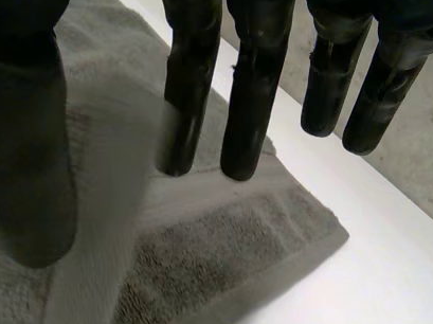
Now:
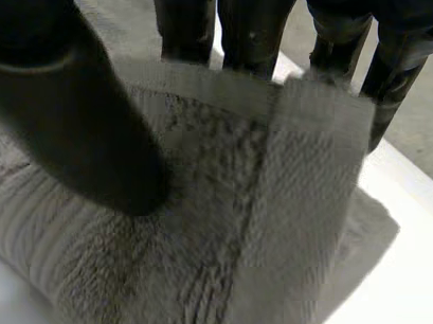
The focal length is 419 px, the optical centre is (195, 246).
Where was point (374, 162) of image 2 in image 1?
[334, 170]
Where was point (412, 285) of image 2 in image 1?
[358, 289]
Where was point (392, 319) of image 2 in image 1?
[333, 321]
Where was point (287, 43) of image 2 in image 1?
hidden
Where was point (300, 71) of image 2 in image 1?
hidden
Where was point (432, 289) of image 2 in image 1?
[378, 293]
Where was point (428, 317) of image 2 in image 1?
[371, 319]
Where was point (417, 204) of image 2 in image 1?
[374, 211]
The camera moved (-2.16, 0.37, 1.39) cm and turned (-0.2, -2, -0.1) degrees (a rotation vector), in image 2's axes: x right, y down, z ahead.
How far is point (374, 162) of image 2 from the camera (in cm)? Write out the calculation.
Match in image 1: (334, 170)
Lens distortion: small
Corrected for the turn = (334, 170) rotated by (0.2, 2, 0.1) degrees = (351, 168)
Disparity in x = 351 - 374 = -23 px
Pixels from centre = 351 - 195 = 156 px
Depth = (focal length * move right - pixels from centre * move ahead) / disparity = (419 * (-2.16) - 156 * 1.39) / (-23) = (-905.04 - 216.84) / (-23) = -1121.88 / (-23) = 48.8 cm
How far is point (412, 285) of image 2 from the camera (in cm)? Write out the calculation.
Match in image 1: (358, 289)
Lens distortion: small
Corrected for the turn = (358, 289) rotated by (0.2, 2, 0.1) degrees = (375, 288)
Disparity in x = 375 - 412 = -37 px
Pixels from centre = 375 - 195 = 180 px
Depth = (focal length * move right - pixels from centre * move ahead) / disparity = (419 * (-2.16) - 180 * 1.39) / (-37) = (-905.04 - 250.2) / (-37) = -1155.24 / (-37) = 31.2 cm
